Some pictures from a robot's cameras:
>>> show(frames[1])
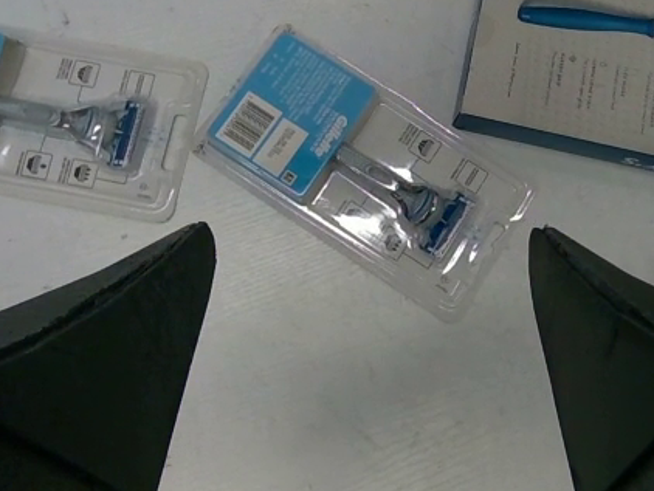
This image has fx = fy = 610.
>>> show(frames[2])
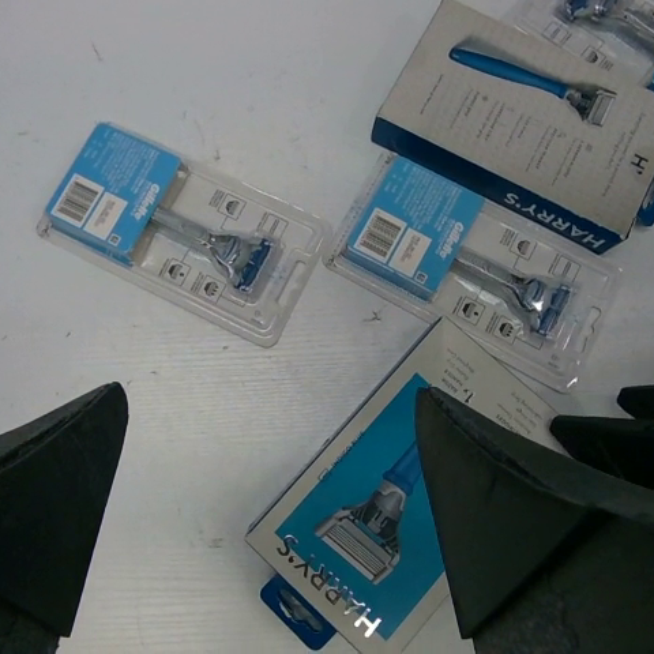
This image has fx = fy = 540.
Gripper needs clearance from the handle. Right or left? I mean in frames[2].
Left
